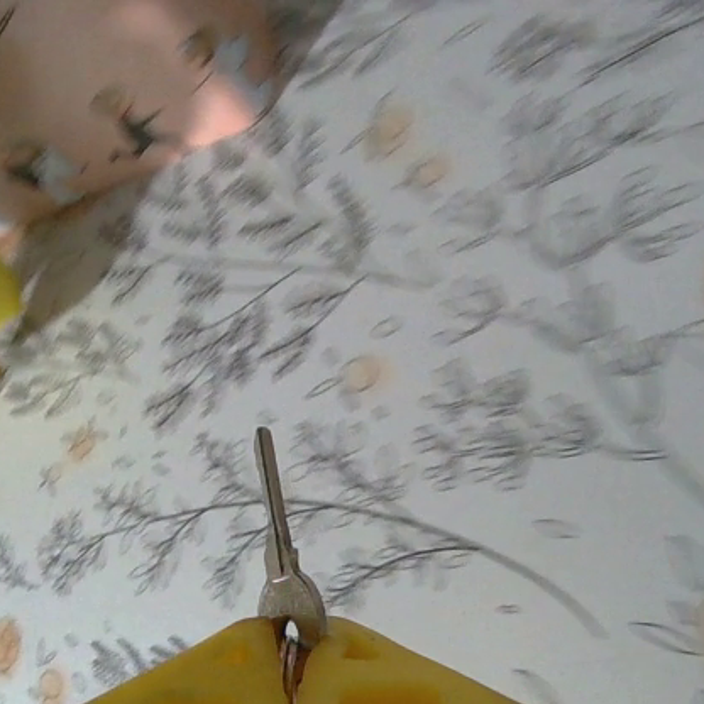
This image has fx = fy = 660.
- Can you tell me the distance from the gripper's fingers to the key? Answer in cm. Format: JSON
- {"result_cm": 1}
